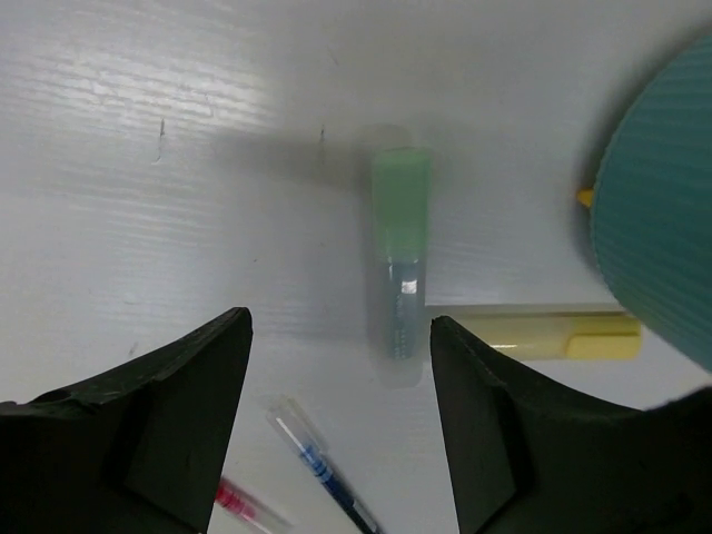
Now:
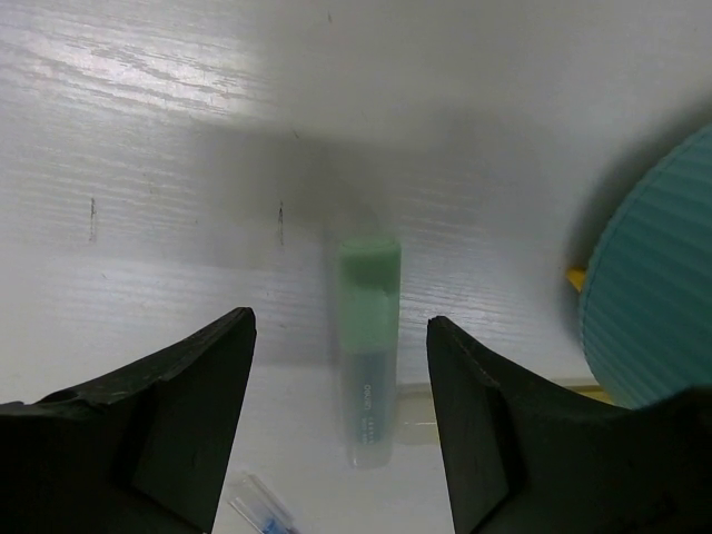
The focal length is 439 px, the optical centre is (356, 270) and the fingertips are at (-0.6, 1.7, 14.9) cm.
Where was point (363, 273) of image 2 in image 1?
[396, 183]
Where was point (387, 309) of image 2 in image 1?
[418, 218]
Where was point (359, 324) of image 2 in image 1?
[392, 233]
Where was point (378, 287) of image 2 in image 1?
[409, 196]
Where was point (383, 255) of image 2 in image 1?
[414, 164]
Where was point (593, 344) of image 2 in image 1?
[608, 265]
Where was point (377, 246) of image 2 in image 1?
[408, 156]
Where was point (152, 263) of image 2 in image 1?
[210, 181]
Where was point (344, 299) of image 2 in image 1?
[378, 209]
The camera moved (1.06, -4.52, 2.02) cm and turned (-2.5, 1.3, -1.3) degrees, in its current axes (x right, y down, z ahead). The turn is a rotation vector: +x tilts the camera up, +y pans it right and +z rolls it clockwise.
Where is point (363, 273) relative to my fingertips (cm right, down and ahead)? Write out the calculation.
Match in image 1: (396, 183)
Lens distortion: small
With the camera's turn undone = (396, 183) rotated by (2.5, -1.3, 1.3) degrees = (389, 164)
Parallax in y = 164 - 273 = -109 px
Pixels from centre = 164 - 270 = -106 px
Depth = (focal length * move down - pixels from centre * move ahead) / parallax = (439 * (-4.52) - (-106) * 2.02) / (-109) = (-1984.28 - (-214.12)) / (-109) = -1770.16 / (-109) = 16.2 cm
Right of the camera = (x - centre x) * depth / focal length = (363 - 356) * 16.2 / 439 = 0.3 cm
Down from the camera = (y - centre y) * depth / focal length = (273 - 270) * 16.2 / 439 = 0.1 cm
From the fingertips = (right, down, depth) - fingertips = (0.3, 0.1, 16.2) - (-0.6, 1.7, 14.9) = (0.9, -1.6, 1.3) cm
Is that point where the fingertips would close? no
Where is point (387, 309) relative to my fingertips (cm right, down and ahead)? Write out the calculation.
Match in image 1: (418, 218)
Lens distortion: small
With the camera's turn undone = (418, 218) rotated by (2.5, -1.3, 1.3) degrees = (410, 200)
Parallax in y = 200 - 309 = -109 px
Pixels from centre = 200 - 270 = -70 px
Depth = (focal length * move down - pixels from centre * move ahead) / parallax = (439 * (-4.52) - (-70) * 2.02) / (-109) = (-1984.28 - (-141.4)) / (-109) = -1842.88 / (-109) = 16.9 cm
Right of the camera = (x - centre x) * depth / focal length = (387 - 356) * 16.9 / 439 = 1.2 cm
Down from the camera = (y - centre y) * depth / focal length = (309 - 270) * 16.9 / 439 = 1.5 cm
From the fingertips = (right, down, depth) - fingertips = (1.2, 1.5, 16.9) - (-0.6, 1.7, 14.9) = (1.8, -0.2, 2.0) cm
Is that point where the fingertips would close? maybe
